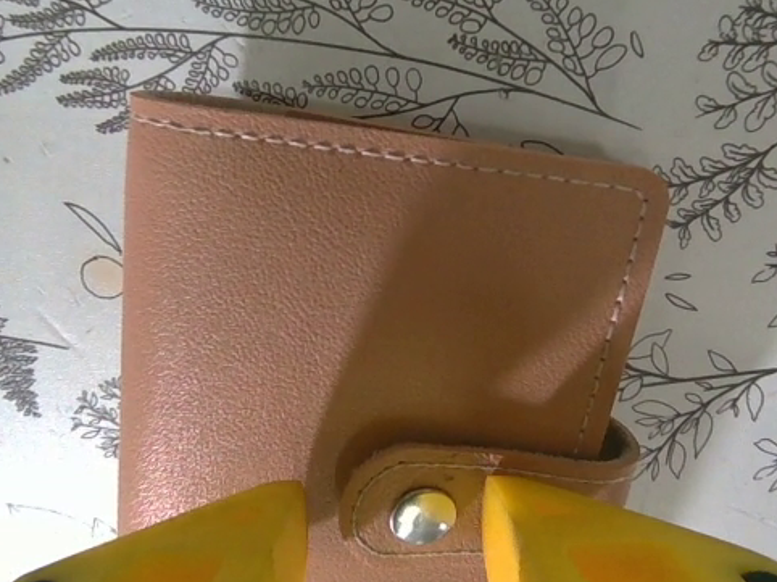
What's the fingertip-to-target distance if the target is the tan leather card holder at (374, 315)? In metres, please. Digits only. 0.031
